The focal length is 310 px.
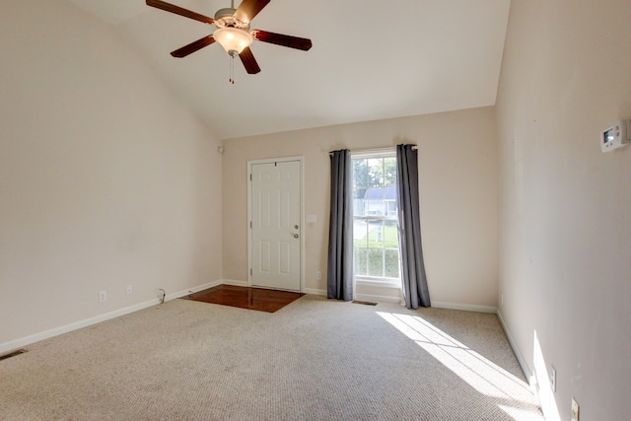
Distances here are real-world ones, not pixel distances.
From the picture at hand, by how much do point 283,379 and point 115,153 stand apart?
3.21 metres

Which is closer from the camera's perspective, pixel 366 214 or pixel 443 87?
pixel 443 87

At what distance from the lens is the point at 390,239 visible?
4.31m

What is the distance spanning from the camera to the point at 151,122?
413cm

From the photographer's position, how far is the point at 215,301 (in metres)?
4.32

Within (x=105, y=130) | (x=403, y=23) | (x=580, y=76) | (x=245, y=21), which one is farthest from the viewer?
(x=105, y=130)

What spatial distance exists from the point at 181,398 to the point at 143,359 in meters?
0.79

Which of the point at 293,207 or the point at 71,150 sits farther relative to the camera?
the point at 293,207

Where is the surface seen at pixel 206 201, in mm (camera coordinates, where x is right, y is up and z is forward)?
(-1803, 147, 5105)

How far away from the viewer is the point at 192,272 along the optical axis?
4.81 m

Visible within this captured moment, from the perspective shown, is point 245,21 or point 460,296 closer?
point 245,21

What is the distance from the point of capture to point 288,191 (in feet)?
16.1

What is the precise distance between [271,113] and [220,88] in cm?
78

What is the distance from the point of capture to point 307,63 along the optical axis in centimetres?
359

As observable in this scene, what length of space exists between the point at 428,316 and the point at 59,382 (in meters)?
3.49

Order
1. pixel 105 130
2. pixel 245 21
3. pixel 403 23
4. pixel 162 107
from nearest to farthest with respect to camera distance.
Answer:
pixel 245 21, pixel 403 23, pixel 105 130, pixel 162 107

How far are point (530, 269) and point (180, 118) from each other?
183 inches

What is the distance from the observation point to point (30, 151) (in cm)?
292

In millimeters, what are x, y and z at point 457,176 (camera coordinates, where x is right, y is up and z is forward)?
(1793, 422, 3883)

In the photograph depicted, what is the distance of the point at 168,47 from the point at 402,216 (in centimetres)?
358

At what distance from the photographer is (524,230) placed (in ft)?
7.82

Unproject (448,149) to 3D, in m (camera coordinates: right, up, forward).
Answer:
(1.69, 0.78, 3.93)

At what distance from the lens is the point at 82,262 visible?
3.34 m
